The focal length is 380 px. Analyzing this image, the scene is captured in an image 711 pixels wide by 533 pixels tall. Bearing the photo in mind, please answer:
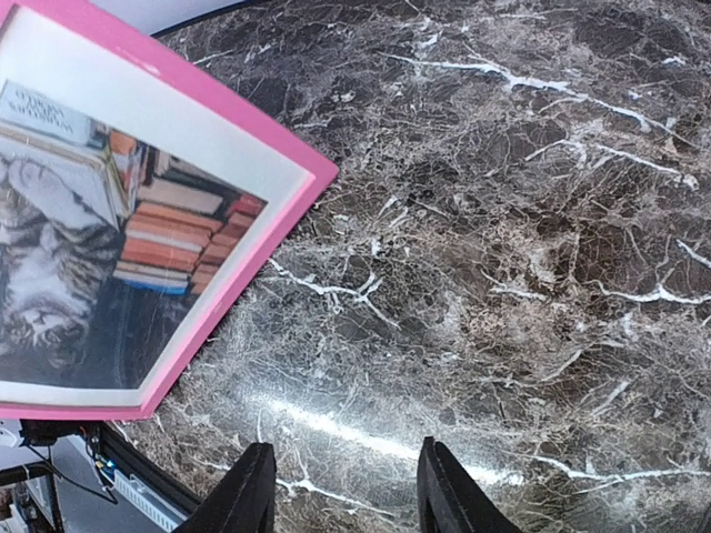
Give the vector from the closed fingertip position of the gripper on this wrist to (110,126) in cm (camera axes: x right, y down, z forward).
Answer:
(-15.7, -14.6, 11.5)

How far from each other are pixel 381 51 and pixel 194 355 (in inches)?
16.54

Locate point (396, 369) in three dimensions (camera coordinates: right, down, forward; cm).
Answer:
(4.6, 9.3, 33.8)

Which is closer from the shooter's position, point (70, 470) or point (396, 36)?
point (396, 36)

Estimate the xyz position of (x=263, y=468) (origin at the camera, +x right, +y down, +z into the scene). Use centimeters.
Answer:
(-2.1, 5.3, 8.9)

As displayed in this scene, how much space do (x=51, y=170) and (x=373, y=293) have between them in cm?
29.0

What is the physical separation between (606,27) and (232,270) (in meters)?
0.46

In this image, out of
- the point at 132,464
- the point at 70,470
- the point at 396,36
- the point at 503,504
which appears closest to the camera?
the point at 503,504

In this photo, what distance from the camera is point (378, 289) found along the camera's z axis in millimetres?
350

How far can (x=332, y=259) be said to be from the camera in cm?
37.1

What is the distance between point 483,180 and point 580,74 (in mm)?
145

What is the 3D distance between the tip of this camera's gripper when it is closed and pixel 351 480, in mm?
304

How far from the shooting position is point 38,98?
0.540ft

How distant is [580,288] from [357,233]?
0.21 m

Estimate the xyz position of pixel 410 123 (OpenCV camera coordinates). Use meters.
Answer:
(0.062, -0.138, 0.344)

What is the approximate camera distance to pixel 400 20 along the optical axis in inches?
13.93

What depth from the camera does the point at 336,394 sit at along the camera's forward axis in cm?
36.2

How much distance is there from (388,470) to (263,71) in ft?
1.56

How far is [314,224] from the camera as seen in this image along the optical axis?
382mm

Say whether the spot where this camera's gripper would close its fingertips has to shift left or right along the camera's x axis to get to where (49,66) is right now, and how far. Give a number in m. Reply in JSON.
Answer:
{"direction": "left", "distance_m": 0.176}

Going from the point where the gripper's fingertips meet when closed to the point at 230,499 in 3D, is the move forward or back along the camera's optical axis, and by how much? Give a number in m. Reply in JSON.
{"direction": "back", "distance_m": 0.028}

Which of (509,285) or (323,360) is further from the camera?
(323,360)

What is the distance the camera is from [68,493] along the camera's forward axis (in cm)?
64.5

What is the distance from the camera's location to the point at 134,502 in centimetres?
50.6

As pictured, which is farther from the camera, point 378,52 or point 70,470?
point 70,470

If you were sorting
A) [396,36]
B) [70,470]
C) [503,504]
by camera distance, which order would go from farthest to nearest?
[70,470], [396,36], [503,504]

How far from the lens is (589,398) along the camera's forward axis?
0.861 ft
